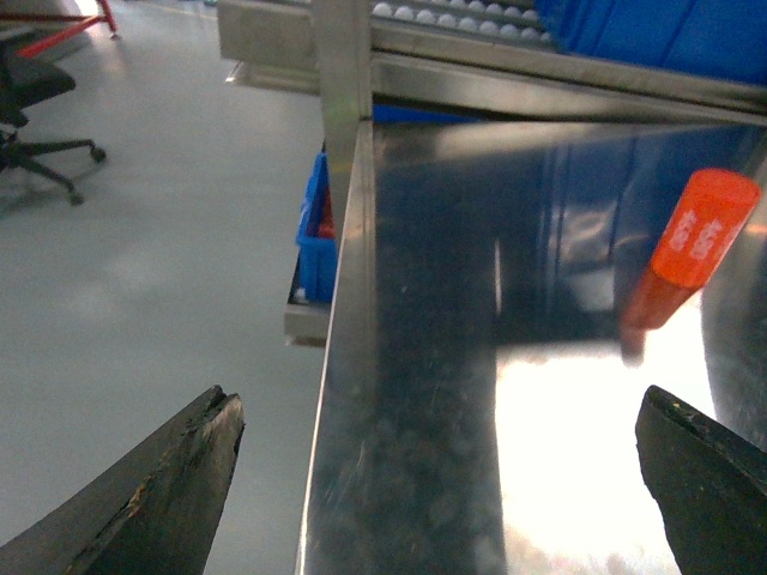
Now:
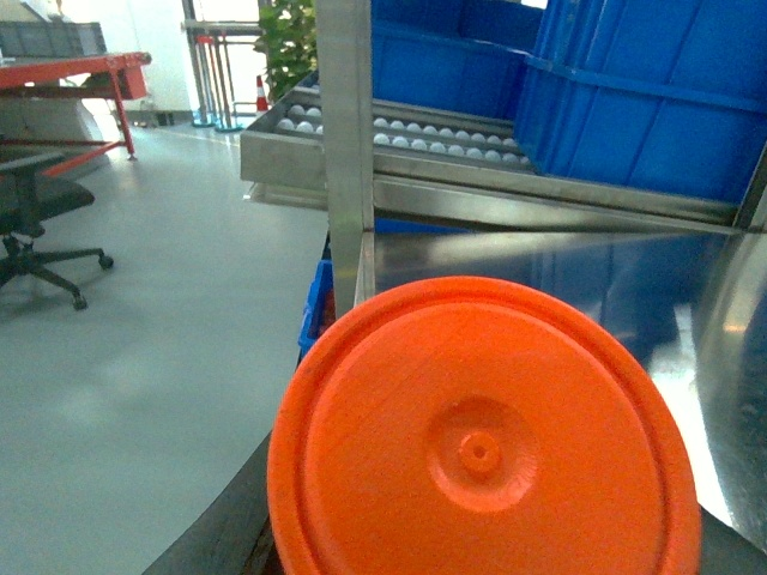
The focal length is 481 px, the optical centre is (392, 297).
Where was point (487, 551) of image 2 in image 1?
out of view
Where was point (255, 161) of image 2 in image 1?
[237, 35]
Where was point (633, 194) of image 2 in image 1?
[665, 78]
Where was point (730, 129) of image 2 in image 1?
out of view
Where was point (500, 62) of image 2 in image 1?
out of view
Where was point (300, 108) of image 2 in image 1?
out of view
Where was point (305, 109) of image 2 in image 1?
out of view
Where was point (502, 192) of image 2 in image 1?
[517, 74]
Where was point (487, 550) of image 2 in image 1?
out of view
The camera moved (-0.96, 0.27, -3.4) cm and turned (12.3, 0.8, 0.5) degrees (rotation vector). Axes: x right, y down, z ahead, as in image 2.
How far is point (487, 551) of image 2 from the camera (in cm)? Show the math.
Match in image 1: out of view, so can't triangulate
Estimated depth ≈ 6.2 cm
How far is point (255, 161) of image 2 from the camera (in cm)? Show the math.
Match in image 1: (237, 35)
Lens distortion: small
Corrected for the turn = (237, 35) rotated by (-12.3, -0.8, -0.5) degrees = (241, 157)
Parallax in x = 241 - 255 = -14 px
Pixels from centre = 241 - 392 = -151 px
Depth = (focal length * move right - pixels from centre * move ahead) / parallax = (481 * (-0.96) - (-151) * (-3.4)) / (-14) = (-461.76 - 513.4) / (-14) = -975.16 / (-14) = 69.7 cm
